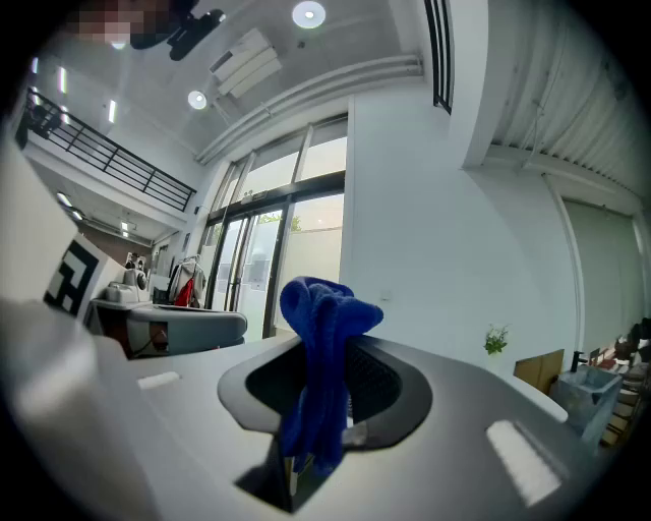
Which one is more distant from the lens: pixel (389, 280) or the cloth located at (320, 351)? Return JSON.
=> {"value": "pixel (389, 280)"}
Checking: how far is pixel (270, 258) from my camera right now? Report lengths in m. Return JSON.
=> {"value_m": 2.02}
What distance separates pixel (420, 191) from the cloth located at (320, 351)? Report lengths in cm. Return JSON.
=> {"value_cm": 146}
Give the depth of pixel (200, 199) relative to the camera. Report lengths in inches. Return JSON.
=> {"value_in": 123}
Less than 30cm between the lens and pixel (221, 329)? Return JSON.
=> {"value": true}
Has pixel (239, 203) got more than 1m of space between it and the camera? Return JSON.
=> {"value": true}
